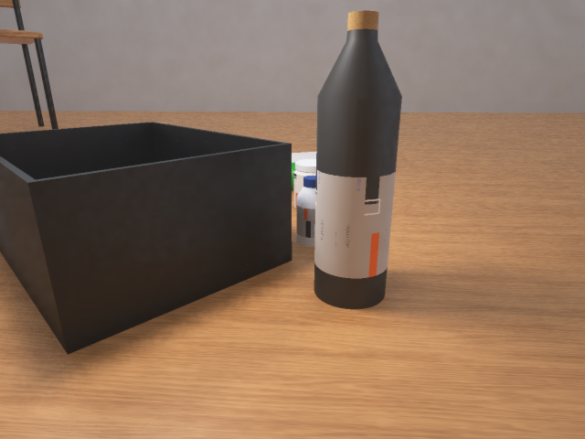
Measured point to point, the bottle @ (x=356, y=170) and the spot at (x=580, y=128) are 228.9 centimetres apart.
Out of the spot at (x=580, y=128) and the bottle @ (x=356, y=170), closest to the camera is the bottle @ (x=356, y=170).
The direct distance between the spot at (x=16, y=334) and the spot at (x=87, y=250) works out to 13.8 centimetres.
